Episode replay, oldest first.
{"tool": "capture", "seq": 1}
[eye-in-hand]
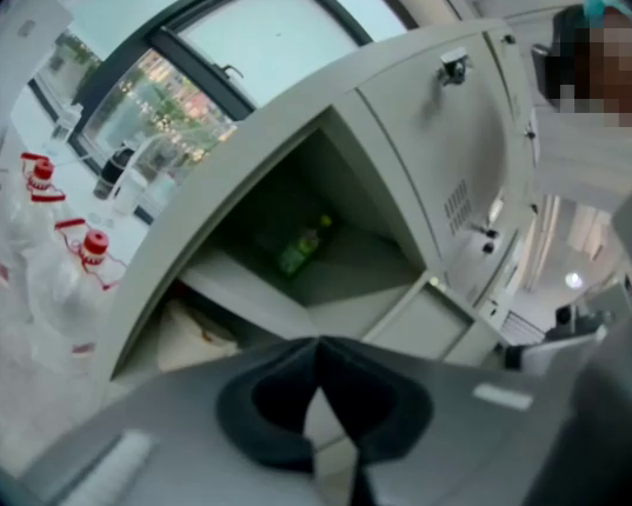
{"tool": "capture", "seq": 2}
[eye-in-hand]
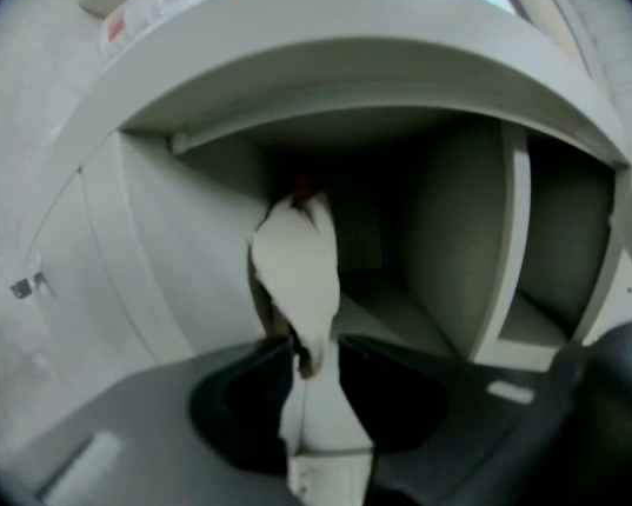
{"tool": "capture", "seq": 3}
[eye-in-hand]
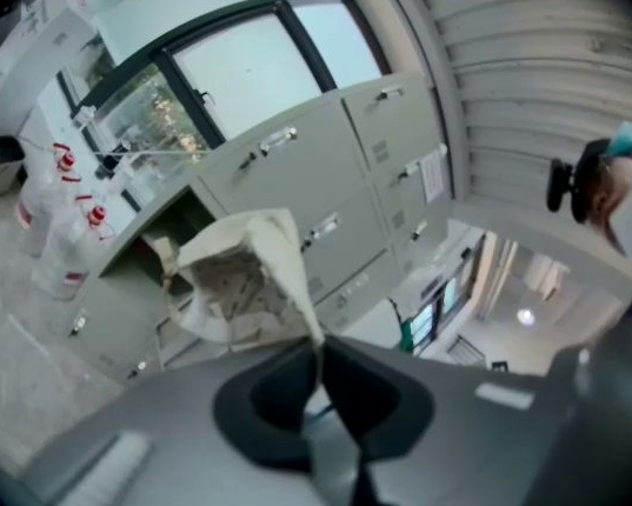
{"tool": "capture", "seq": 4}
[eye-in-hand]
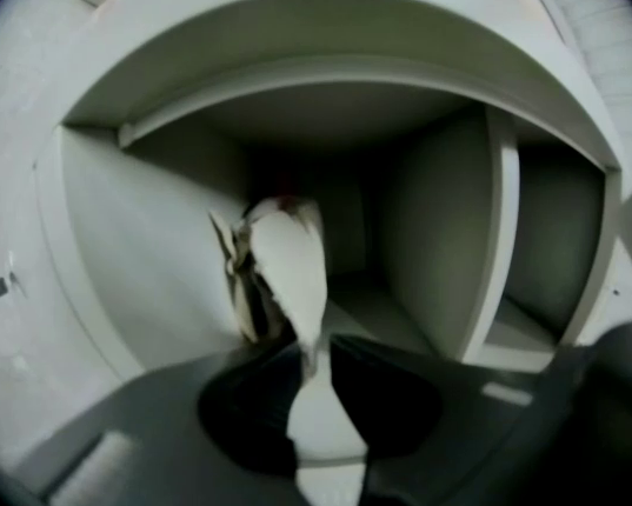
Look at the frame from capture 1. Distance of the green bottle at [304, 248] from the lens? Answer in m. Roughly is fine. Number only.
0.41
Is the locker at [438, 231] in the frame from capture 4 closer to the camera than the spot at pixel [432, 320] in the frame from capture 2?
Yes.
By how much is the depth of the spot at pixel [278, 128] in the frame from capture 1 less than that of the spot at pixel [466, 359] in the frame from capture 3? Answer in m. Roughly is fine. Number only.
3.78
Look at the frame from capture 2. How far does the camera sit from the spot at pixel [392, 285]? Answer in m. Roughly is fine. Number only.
0.37
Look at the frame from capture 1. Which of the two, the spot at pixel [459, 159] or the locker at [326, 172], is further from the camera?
locker at [326, 172]
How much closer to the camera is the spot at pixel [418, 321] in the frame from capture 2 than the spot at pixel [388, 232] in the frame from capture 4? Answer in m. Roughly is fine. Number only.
0.06
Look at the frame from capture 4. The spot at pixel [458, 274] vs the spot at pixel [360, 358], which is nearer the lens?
spot at pixel [360, 358]
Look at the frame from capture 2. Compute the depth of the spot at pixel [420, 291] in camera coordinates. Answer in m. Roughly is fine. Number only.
0.29
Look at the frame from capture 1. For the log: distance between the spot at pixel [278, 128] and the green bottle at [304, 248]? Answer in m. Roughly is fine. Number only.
0.31
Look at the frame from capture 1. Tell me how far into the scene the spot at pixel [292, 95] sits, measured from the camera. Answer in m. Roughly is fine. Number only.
0.10
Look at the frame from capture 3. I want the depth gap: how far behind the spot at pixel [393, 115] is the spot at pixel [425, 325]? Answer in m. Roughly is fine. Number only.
2.91
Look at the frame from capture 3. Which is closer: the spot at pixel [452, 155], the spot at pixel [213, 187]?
spot at pixel [213, 187]
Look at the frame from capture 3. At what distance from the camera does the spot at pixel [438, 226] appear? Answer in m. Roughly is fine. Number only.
0.85
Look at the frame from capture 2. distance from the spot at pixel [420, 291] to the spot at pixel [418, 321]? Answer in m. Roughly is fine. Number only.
0.06
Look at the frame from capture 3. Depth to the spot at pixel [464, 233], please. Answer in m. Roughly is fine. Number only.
1.96
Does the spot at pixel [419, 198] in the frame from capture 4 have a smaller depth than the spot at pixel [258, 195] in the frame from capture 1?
Yes.
